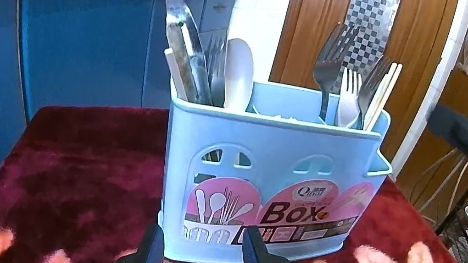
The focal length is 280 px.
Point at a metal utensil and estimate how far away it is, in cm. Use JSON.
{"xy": [183, 39], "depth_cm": 17.7}
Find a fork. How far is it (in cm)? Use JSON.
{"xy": [346, 115], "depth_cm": 22.7}
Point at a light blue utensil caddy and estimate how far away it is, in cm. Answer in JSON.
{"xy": [285, 150], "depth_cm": 16.9}
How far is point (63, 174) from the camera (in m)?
0.282
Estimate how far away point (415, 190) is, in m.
1.076
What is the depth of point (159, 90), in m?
1.071
